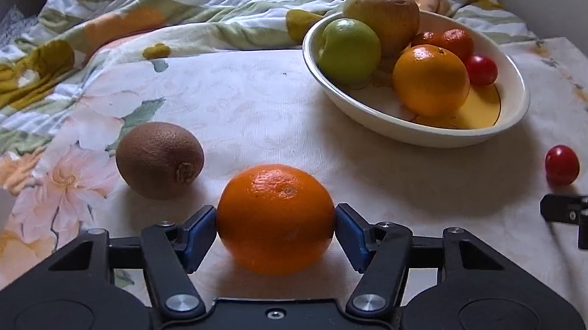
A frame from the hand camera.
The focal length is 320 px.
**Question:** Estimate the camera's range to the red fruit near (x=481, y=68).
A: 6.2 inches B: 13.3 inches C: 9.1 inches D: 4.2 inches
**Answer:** C

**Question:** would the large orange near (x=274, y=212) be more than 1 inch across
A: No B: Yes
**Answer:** B

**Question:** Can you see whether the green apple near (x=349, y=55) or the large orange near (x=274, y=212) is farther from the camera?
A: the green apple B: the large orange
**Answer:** A

